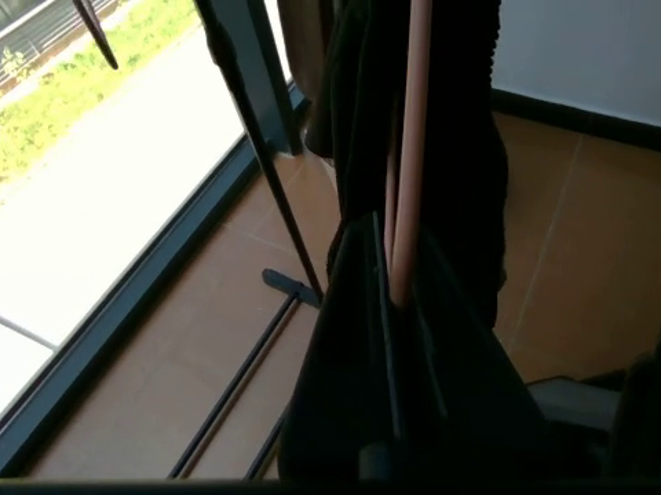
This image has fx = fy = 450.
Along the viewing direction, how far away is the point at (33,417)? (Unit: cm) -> About 109.5 cm
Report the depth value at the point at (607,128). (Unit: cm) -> About 135.4 cm
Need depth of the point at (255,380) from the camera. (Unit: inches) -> About 44.7 in
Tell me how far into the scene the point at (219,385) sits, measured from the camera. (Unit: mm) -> About 1138 mm
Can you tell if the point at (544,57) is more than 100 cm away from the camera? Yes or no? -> Yes
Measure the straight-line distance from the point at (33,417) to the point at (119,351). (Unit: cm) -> About 23.0 cm
